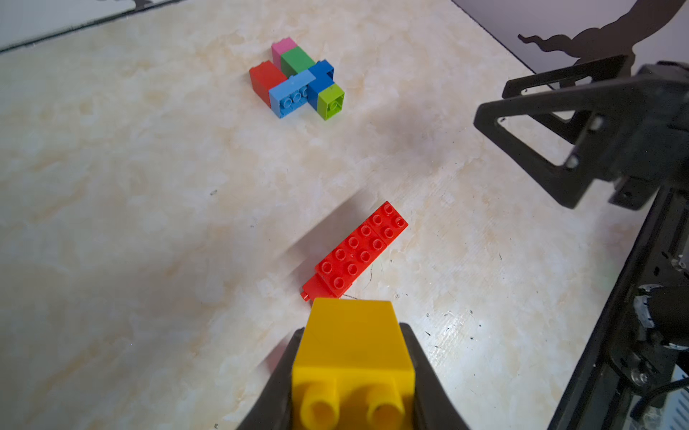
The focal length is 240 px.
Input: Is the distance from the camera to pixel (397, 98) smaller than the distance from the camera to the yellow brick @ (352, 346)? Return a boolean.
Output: false
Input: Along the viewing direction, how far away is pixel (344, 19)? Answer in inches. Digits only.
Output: 16.6
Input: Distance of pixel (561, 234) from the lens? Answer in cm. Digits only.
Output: 34.1
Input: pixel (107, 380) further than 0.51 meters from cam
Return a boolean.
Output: false
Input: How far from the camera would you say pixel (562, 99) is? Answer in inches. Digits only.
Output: 5.3
